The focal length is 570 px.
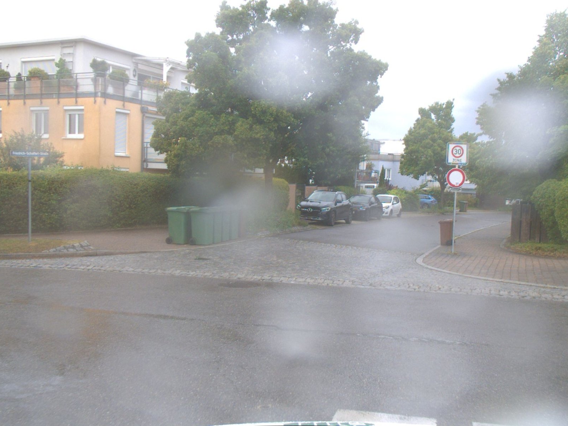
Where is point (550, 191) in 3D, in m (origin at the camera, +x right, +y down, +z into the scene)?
(8.89, -0.67, 18.92)

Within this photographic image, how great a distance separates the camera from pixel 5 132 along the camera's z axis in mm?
29980

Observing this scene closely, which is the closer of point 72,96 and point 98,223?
point 98,223

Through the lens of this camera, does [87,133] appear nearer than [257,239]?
No

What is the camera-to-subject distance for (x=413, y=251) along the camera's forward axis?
18.3m

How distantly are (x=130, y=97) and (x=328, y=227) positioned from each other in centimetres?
1144

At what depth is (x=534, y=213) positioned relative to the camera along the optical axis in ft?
68.5

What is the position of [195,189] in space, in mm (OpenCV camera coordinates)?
(-3590, -915, 23281)

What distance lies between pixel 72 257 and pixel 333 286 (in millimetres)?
7280

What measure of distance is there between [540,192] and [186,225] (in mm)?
12128

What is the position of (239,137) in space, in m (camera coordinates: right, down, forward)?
(-1.51, -2.40, 19.25)

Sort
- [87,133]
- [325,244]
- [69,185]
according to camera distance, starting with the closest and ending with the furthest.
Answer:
[325,244] < [69,185] < [87,133]

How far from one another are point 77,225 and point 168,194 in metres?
3.45

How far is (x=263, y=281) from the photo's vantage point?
36.6ft

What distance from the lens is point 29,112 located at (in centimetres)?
2910

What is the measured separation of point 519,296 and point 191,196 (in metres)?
15.5

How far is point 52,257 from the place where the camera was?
14.3 meters

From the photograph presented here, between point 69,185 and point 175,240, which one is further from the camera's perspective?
point 69,185

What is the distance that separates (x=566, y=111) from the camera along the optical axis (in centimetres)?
2296

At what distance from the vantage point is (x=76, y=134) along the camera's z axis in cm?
3259

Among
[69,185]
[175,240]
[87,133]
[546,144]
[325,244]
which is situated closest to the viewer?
[175,240]

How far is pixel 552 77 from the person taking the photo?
67.4 feet

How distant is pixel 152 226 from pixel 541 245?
1401cm
